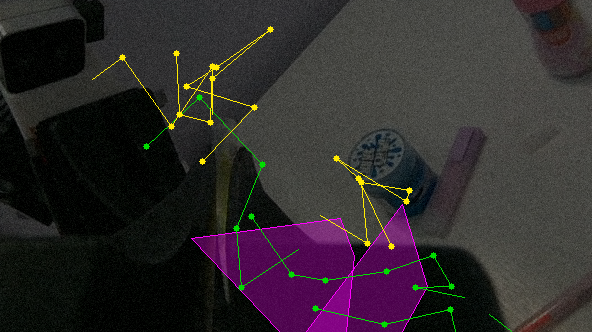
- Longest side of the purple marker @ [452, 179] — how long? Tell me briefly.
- Around 11.5 centimeters long.
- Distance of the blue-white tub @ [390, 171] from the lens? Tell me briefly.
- 40.3 centimeters or so.
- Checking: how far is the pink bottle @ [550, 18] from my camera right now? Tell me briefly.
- The depth is 37.3 centimeters.
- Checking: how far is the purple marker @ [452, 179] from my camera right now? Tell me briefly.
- Approximately 42.1 centimeters.
